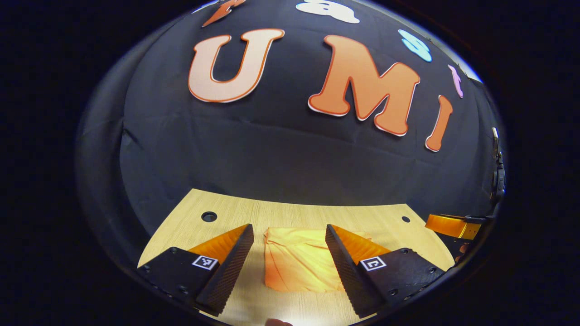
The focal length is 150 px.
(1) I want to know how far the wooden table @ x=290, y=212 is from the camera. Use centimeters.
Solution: roughly 49.9 centimeters
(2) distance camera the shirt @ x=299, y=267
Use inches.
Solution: roughly 10.8 inches
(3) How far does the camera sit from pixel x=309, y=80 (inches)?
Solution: roughly 13.2 inches
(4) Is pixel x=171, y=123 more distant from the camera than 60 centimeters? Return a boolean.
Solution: false
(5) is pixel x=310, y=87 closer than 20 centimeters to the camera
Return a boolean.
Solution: false
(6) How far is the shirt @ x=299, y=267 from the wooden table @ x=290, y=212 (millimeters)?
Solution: roughly 243 millimeters
